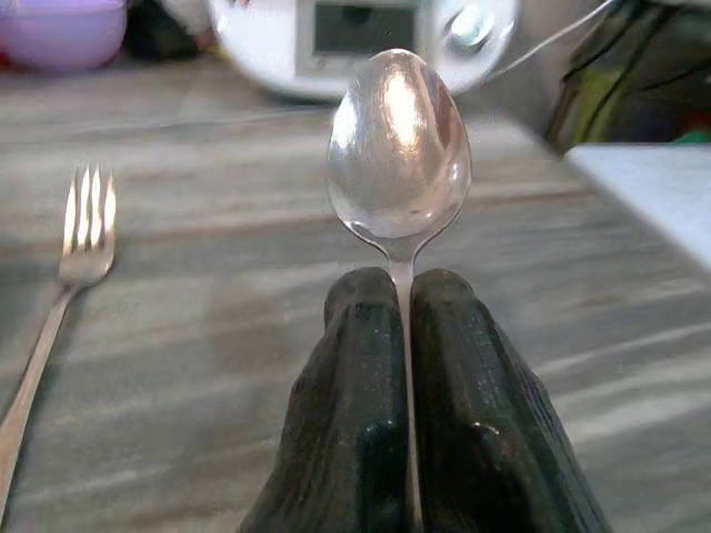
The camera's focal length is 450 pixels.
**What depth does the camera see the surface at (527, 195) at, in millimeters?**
292 millimeters

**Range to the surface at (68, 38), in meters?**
0.416 meters

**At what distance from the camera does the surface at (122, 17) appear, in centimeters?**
45.9 centimeters

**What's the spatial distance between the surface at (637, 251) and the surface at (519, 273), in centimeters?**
7.7 centimeters

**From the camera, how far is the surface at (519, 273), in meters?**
0.222 meters

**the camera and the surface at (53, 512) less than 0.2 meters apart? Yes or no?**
Yes

